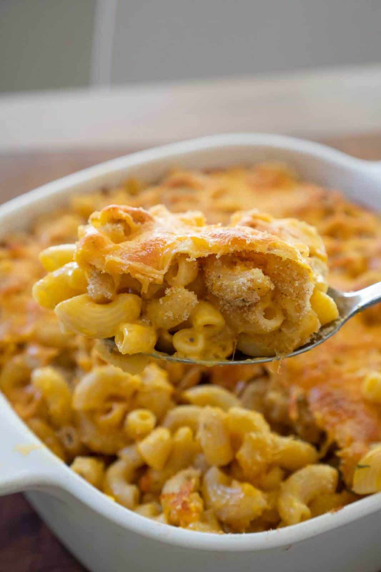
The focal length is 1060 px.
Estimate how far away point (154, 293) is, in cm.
33.5
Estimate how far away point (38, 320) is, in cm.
42.3
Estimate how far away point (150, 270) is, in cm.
32.3
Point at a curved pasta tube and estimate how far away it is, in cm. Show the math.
Pixel: (98, 314)
Opposite edges: (58, 317), (140, 310)
Size in the image = √((140 - 58)² + (317 - 310)²) = 82 px
Actual size ≈ 2.6 cm
Depth = focal length · actual size / size in the image = 1060 · 2.6 / 82 = 33.6 cm
